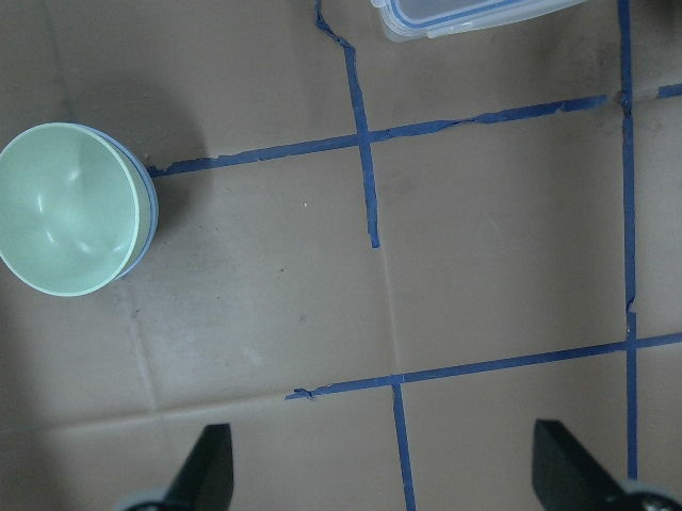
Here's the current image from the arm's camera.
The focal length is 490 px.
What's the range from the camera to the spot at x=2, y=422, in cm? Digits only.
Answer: 49.9
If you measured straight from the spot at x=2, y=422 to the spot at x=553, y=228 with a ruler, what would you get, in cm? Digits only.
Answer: 58.1
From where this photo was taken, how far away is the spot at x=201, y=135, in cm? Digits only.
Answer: 44.0
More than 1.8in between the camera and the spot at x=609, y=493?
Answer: yes
